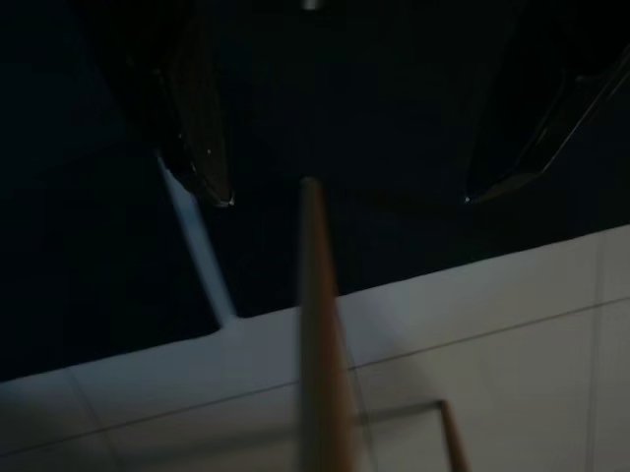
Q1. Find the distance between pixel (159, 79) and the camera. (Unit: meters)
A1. I'd say 0.065 m.

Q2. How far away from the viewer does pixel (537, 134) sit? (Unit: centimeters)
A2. Somewhere near 7.6 cm.

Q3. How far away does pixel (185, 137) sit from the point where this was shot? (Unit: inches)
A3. 3.0 in from the camera.

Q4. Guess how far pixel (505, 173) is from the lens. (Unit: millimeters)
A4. About 89 mm from the camera.

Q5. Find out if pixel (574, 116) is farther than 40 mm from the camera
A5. yep

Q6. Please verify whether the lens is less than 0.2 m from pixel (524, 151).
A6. yep

